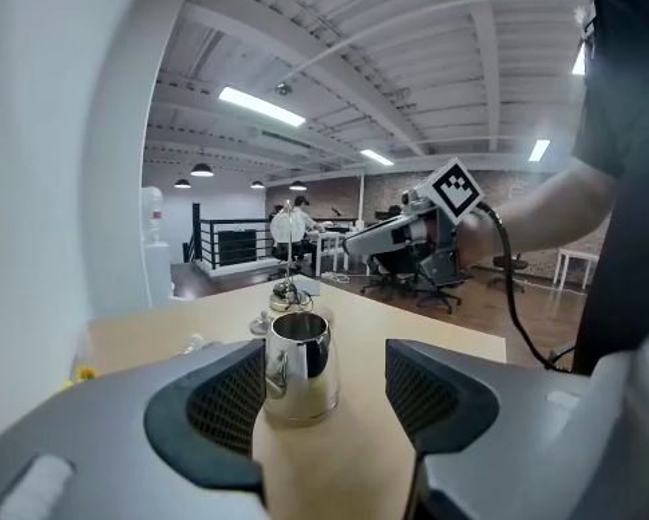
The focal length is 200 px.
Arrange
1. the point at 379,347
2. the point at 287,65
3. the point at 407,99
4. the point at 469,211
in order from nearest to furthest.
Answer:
the point at 469,211
the point at 379,347
the point at 287,65
the point at 407,99

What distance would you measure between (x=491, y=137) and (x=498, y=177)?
1.549 meters

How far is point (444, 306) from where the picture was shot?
97.25 inches

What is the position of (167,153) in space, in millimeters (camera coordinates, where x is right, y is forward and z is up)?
(-4425, 4390, 2953)

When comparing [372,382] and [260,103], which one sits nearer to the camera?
[372,382]

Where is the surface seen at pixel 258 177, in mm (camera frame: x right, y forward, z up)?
(-2003, 5694, 2503)

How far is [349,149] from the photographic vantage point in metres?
4.901

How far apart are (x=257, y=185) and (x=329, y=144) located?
2376 mm

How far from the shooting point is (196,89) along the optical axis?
209.8cm

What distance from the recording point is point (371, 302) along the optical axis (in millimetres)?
842

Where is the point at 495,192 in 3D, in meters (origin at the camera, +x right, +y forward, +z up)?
(4.032, 3.765, 1.534)

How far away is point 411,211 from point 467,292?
3.475 metres

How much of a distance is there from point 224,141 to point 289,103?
2.319 m

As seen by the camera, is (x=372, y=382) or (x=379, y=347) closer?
(x=372, y=382)

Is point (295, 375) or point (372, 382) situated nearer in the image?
point (295, 375)

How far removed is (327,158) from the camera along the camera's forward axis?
4.955 m

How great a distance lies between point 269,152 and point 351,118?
8.699ft

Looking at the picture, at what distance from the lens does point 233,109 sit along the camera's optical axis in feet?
8.688

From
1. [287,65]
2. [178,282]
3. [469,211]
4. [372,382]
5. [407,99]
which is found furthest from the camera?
[178,282]

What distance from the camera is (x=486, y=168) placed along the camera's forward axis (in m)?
3.752

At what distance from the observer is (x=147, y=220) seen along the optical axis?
1296mm

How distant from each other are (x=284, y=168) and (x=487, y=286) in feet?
18.974

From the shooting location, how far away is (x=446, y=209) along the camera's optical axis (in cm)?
21.7
